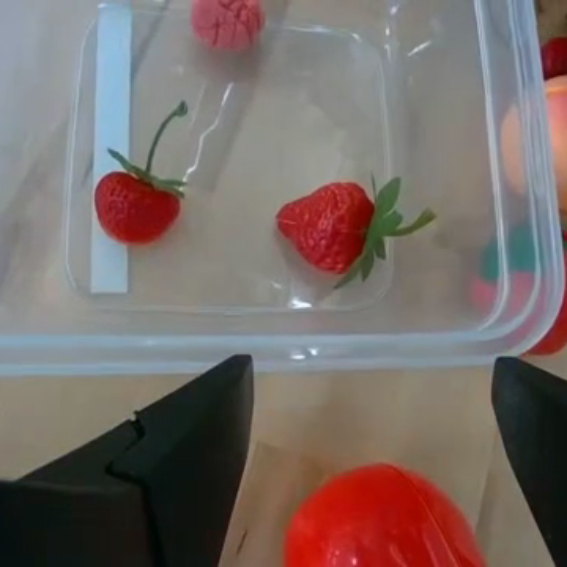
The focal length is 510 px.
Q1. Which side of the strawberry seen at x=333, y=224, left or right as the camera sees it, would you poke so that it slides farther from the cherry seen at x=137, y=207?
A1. left

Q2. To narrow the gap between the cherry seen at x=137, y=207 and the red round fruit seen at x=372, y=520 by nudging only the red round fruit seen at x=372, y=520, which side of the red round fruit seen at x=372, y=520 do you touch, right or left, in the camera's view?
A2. right

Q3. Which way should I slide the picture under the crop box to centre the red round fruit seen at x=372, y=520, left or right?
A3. left

